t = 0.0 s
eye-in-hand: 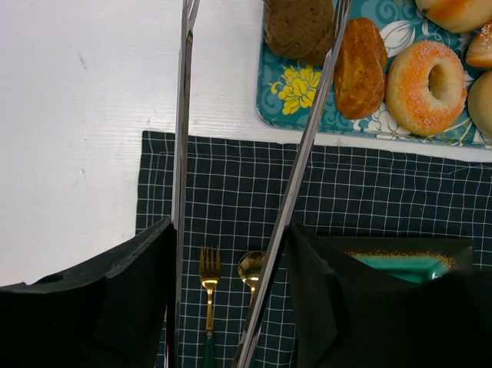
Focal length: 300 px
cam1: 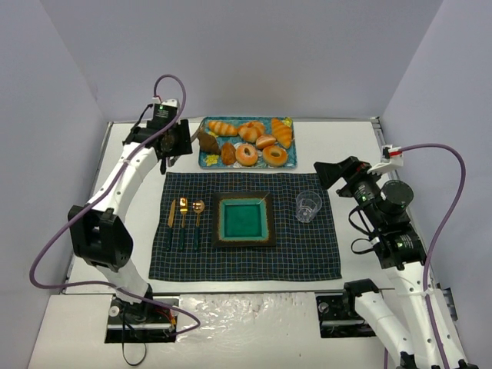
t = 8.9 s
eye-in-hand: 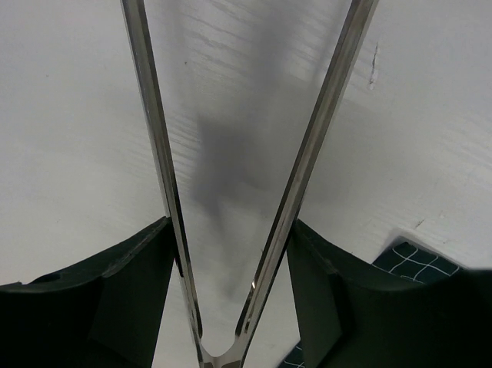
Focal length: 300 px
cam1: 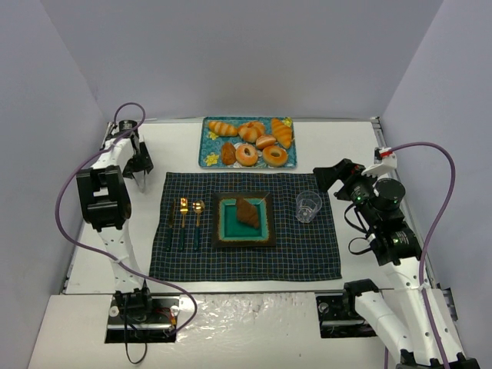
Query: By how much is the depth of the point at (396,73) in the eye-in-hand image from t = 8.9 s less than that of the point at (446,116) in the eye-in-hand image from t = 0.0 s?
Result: 7.0 in
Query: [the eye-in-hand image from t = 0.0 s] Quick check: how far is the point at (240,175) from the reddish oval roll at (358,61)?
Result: 6.7 in
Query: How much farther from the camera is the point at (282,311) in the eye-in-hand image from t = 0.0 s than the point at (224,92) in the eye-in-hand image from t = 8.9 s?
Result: 8.3 in
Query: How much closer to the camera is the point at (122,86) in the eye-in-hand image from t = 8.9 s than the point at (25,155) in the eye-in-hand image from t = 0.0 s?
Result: 6.7 in
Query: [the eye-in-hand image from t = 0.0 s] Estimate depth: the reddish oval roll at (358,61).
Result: 12.0 in
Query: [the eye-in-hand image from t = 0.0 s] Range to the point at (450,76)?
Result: 12.1 in
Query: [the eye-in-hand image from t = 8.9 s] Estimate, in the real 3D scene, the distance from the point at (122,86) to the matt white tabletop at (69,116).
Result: 1.4 in
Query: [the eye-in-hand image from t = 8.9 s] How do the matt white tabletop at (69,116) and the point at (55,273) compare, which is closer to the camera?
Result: the point at (55,273)
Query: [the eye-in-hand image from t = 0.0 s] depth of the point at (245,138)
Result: 13.1 in
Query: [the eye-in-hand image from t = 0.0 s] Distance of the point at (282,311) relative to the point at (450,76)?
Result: 12.5 in
